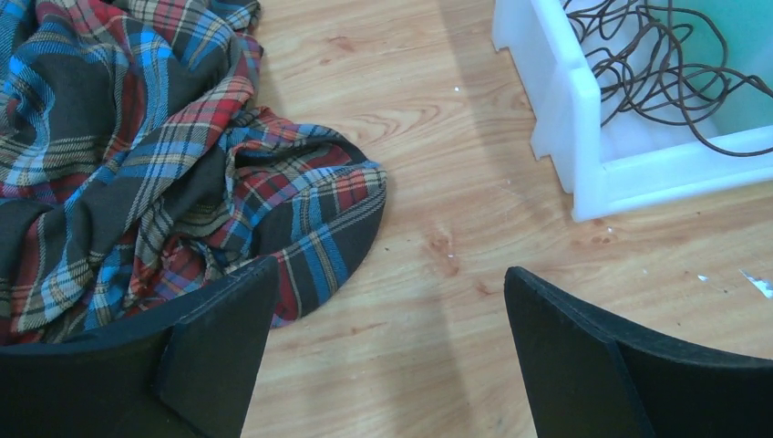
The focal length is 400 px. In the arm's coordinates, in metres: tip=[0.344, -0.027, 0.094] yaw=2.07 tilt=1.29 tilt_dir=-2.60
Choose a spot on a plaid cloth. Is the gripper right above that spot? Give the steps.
Plaid cloth: pixel (168, 184)
Going straight down, the gripper lands at: (414, 312)
Offset right in the image ≈ -0.113 m
Offset up in the image ≈ 0.049 m
Image right, in the arm's axes = (cos(yaw), sin(yaw)) = (cos(2.07), sin(2.07)) = (-0.479, 0.878)
Image up, in the arm's axes = (-sin(yaw), cos(yaw)) = (-0.878, -0.479)
Move = offset right × image right + offset up × image up = -0.113 × (-0.479, 0.878) + 0.049 × (-0.878, -0.479) = (0.011, -0.123) m
Goal = tip + move = (0.344, -0.027) + (0.011, -0.123) = (0.355, -0.150) m
Length of the move = √(0.011² + (-0.123)²) = 0.123 m
Lined up (within 0.02 m)? 0.123 ≥ 0.02, so no
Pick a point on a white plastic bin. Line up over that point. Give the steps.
White plastic bin: pixel (634, 164)
Going straight down, the gripper lands at: (414, 312)
Offset right in the image ≈ 0.113 m
Offset up in the image ≈ 0.060 m
Image right, in the arm's axes = (cos(yaw), sin(yaw)) = (cos(2.07), sin(2.07)) = (-0.479, 0.878)
Image up, in the arm's axes = (-sin(yaw), cos(yaw)) = (-0.878, -0.479)
Move = offset right × image right + offset up × image up = 0.113 × (-0.479, 0.878) + 0.060 × (-0.878, -0.479) = (-0.107, 0.070) m
Goal = tip + move = (0.344, -0.027) + (-0.107, 0.070) = (0.237, 0.043) m
Length of the move = √((-0.107)² + 0.070²) = 0.128 m
Already lined up (within 0.02 m)? 0.128 ≥ 0.02, so no
